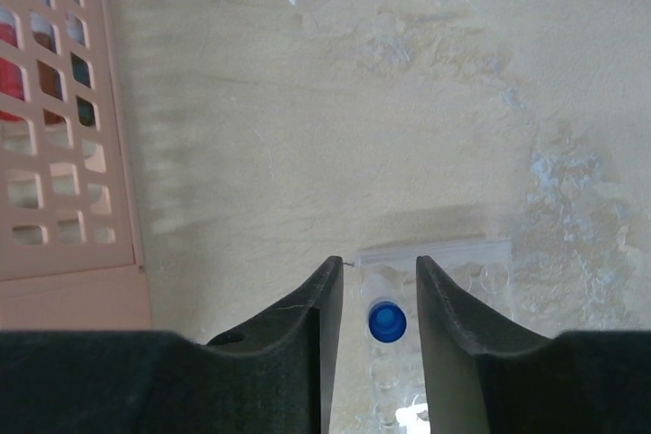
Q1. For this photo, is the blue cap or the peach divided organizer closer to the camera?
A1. The blue cap is nearer.

